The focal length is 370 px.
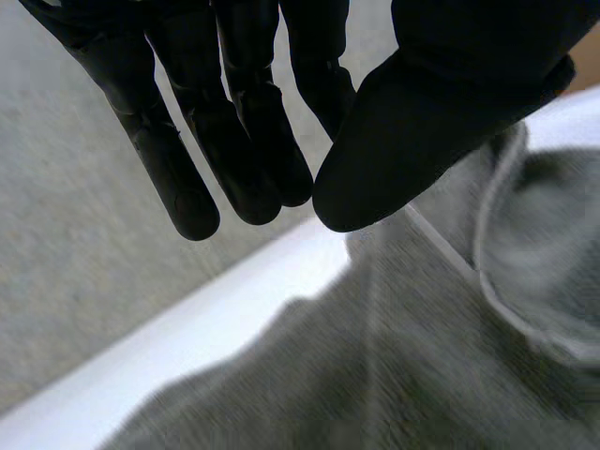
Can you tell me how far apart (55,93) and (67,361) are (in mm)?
440

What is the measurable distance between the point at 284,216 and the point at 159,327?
0.327 meters

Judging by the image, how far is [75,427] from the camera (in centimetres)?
40.5

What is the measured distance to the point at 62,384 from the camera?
55.8cm

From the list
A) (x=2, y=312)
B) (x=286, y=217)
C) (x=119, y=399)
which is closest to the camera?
(x=119, y=399)

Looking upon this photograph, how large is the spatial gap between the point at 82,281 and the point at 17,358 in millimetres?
142

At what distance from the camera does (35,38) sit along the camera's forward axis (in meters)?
0.590

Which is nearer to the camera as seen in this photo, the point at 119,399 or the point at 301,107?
the point at 119,399

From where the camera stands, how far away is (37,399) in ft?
1.798

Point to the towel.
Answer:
[421,356]

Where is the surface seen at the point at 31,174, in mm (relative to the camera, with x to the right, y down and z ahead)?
(-430, -85, 581)

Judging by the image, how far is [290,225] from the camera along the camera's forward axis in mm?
783

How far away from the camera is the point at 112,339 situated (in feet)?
2.043

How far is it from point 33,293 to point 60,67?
1.226ft

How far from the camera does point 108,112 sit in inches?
25.00

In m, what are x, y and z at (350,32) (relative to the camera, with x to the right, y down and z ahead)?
(0.118, -0.469, 0.876)

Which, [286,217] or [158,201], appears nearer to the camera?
[158,201]

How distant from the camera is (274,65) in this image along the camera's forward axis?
78.2 centimetres
